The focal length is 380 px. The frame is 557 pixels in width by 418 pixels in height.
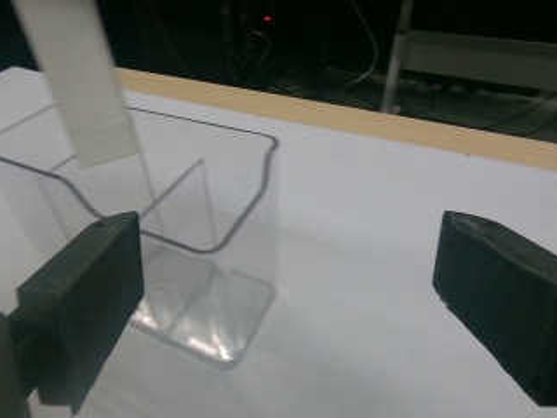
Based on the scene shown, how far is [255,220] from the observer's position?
0.501ft

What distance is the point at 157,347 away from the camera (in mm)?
196

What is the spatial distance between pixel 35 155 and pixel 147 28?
4.248 feet

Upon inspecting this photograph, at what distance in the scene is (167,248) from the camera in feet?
0.433

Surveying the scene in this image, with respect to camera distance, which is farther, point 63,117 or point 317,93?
point 317,93

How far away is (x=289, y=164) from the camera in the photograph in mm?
323

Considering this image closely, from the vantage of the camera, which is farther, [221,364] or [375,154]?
[375,154]

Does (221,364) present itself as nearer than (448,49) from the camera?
Yes

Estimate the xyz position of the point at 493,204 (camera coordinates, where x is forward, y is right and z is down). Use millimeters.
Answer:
(280, 153, -3)

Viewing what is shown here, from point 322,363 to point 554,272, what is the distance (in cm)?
14.2

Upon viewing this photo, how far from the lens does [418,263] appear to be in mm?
239

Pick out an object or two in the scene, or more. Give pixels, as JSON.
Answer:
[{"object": "clear divided container", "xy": [173, 235]}]

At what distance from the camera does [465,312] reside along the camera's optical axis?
0.088m

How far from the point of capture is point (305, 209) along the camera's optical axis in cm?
27.9

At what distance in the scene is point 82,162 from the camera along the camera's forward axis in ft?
0.352

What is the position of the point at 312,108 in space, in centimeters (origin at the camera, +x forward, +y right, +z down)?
(44.8, 3.9, -11.8)

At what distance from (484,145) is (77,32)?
0.387m

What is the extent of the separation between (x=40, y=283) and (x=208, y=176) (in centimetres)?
13.1
